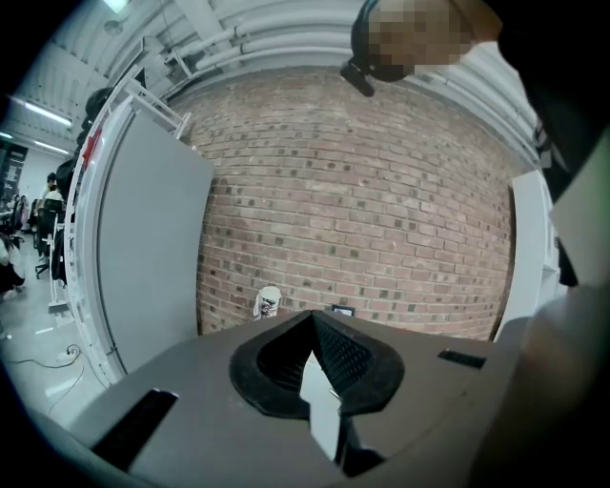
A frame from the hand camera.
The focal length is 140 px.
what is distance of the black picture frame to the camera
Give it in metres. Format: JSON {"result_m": 0.618}
